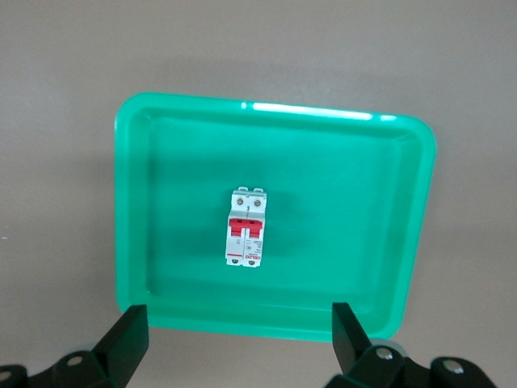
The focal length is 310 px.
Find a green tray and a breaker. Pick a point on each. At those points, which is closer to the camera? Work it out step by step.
Green tray: at (343, 175), depth ≈ 34.9 cm
Breaker: at (246, 218), depth ≈ 29.7 cm
Compare the depths: 29.7 < 34.9
Closer: breaker
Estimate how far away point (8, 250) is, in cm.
37.5
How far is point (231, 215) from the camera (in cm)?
29.9
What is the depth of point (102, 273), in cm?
37.9
